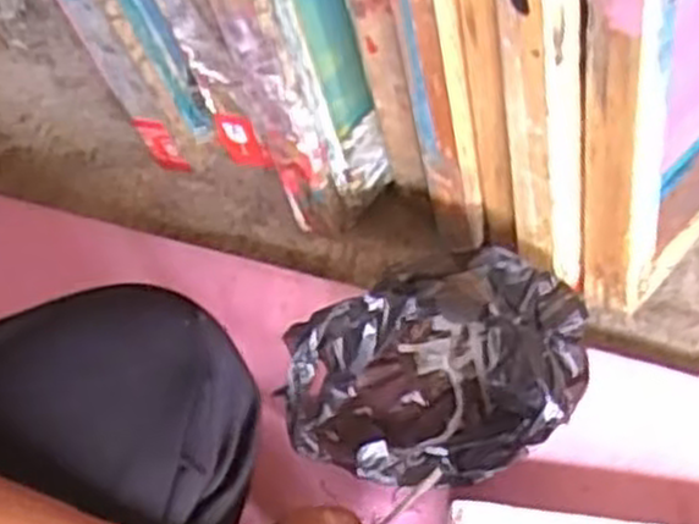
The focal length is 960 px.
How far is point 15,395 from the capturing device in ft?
1.516

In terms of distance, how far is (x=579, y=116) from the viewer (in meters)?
0.605

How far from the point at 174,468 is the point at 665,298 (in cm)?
43.0

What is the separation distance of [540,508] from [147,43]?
410mm

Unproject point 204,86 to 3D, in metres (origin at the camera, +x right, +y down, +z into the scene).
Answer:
(-0.106, -0.126, 0.729)

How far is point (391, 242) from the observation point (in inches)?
29.75

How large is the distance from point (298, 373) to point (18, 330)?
6.25 inches

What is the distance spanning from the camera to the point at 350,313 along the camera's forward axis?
0.557 meters

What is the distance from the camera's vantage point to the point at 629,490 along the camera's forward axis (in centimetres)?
61.9

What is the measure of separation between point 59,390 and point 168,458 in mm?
62

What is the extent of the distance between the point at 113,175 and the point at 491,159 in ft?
0.970

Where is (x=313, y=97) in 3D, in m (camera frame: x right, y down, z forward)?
(-0.024, -0.108, 0.661)

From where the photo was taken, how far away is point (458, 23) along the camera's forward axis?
0.600m

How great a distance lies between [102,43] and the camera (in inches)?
27.06

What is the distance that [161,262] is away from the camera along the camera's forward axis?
0.707 metres

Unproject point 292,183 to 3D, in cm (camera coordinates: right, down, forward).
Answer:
(-4.1, -5.5, 71.4)

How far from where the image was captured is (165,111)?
0.720 m
